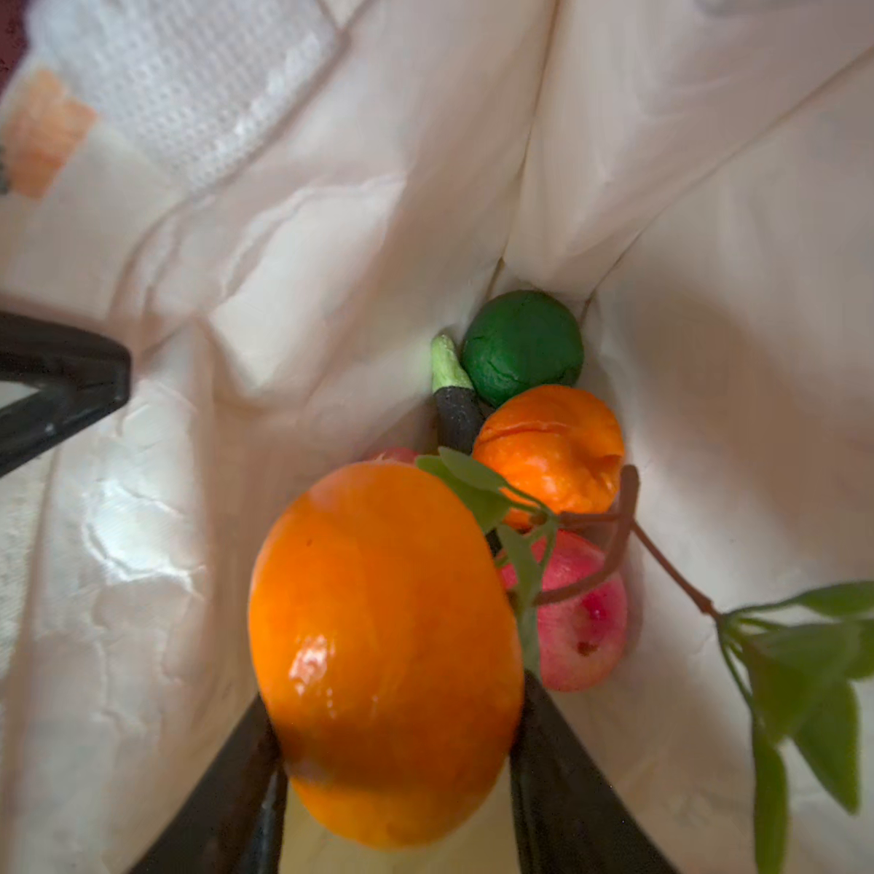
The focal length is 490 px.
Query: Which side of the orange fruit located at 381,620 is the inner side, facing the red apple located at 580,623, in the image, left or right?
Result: right
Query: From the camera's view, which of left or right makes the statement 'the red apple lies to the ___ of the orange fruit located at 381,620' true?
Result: right
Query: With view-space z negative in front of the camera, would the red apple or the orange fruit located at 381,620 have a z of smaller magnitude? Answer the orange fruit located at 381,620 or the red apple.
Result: the orange fruit
